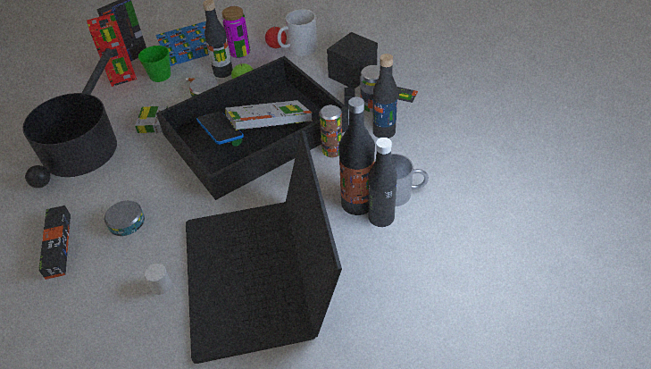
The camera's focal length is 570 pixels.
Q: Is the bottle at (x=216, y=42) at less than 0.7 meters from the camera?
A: No
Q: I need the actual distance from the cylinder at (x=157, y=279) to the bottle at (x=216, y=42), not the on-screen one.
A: ~0.75 meters
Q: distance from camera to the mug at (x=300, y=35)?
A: It's 1.70 meters away.
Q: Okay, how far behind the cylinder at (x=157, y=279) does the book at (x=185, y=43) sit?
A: Estimated 0.61 meters.
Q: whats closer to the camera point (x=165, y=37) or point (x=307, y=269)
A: Point (x=307, y=269).
